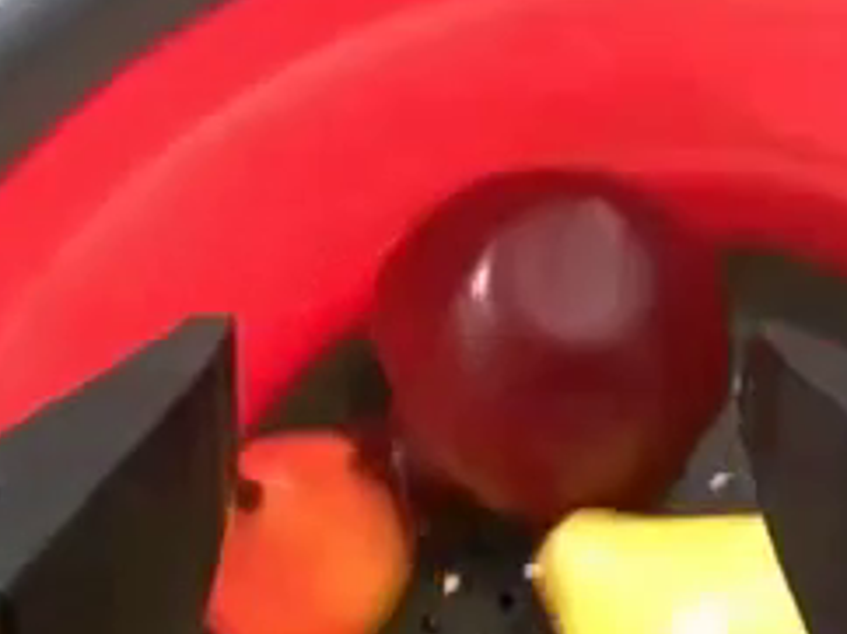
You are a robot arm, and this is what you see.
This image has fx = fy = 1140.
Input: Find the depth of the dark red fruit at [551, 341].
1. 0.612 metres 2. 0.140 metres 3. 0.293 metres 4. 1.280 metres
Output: 2. 0.140 metres
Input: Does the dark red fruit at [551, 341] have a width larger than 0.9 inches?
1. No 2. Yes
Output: 2. Yes
